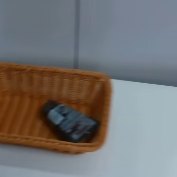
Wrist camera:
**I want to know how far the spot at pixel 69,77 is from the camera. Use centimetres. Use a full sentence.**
The spot at pixel 69,77 has a depth from the camera of 67.8 centimetres.

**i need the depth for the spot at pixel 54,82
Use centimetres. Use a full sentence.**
The spot at pixel 54,82 has a depth from the camera of 68.9 centimetres.

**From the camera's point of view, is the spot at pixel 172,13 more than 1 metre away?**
no

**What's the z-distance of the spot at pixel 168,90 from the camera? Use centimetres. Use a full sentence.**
The spot at pixel 168,90 lies at roughly 77.6 centimetres from the camera.

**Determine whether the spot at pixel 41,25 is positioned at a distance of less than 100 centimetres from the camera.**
yes

